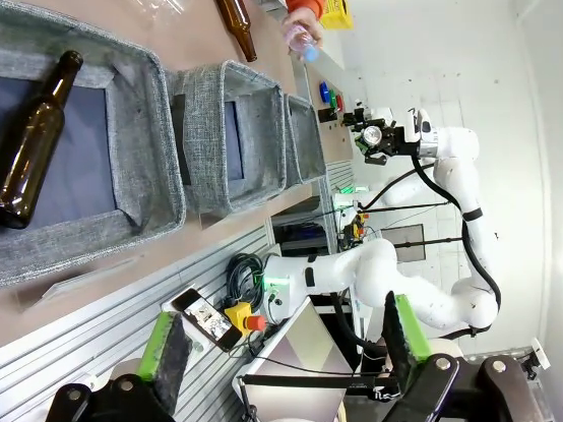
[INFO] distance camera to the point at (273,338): 1025 millimetres
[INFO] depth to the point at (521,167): 3023 millimetres
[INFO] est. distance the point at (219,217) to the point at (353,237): 1891 millimetres
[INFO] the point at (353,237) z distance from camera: 2424 millimetres
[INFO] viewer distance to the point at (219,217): 634 millimetres
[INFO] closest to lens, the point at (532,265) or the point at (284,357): the point at (284,357)
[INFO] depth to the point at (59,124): 301 millimetres
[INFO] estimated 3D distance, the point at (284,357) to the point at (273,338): 68 millimetres
